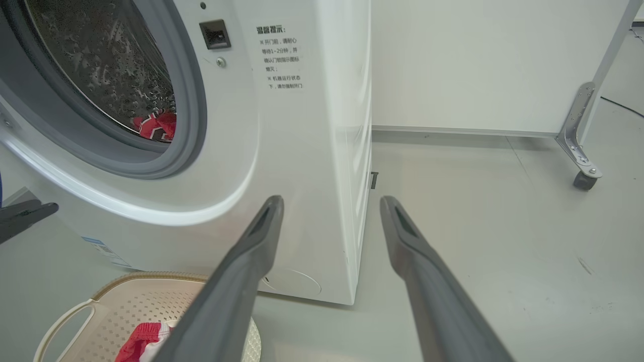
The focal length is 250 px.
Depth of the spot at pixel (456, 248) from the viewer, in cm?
52.9 cm
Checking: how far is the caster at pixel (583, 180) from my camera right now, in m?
0.598 m
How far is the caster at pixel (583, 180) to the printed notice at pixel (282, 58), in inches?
32.3 in
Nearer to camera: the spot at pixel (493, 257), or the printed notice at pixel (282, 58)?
The printed notice at pixel (282, 58)
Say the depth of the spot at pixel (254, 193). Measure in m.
0.280 m
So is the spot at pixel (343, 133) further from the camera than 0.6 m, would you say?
No
